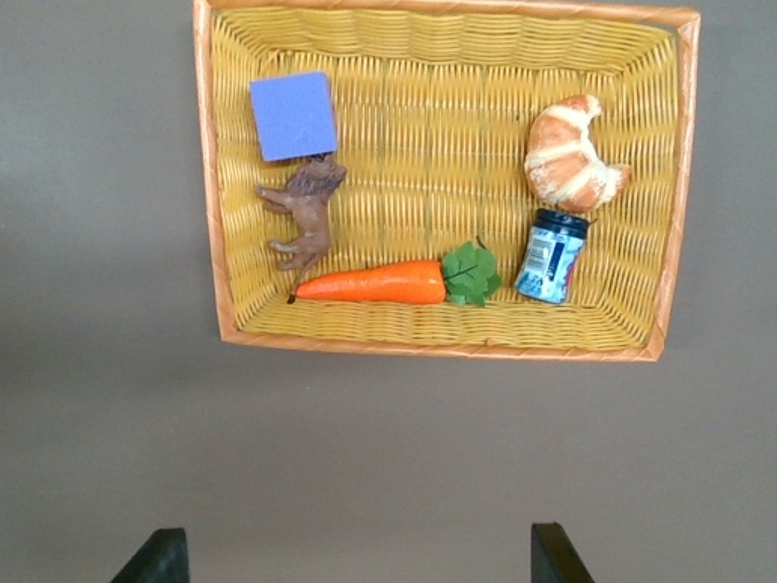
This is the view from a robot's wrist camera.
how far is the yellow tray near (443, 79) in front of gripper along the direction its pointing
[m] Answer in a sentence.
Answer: The remaining forward travel before the fingers are even with the yellow tray near (443, 79) is 0.377m.
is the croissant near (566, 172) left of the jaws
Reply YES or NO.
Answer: NO.
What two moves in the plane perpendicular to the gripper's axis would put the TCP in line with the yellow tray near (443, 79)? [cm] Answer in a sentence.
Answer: Aligning the claw with the yellow tray near (443, 79) in the gripper's own frame takes 5.2cm to the right and 23.2cm up.
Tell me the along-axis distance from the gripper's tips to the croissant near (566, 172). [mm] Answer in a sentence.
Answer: The approach depth from the fingertips to the croissant near (566, 172) is about 341mm.
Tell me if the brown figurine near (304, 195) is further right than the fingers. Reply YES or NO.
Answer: NO.
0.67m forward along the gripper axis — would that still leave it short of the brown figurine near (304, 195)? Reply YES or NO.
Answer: NO.
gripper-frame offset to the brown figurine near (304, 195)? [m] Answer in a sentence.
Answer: Using the gripper's own axes, the move from the fingertips to the brown figurine near (304, 195) is 0.070m to the left, 0.129m up and 0.363m forward.
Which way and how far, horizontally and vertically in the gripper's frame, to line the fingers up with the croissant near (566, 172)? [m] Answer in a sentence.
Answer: In gripper coordinates, pointing the fingers straight at the croissant near (566, 172) calls for a shift of 0.153m to the right and 0.146m up.
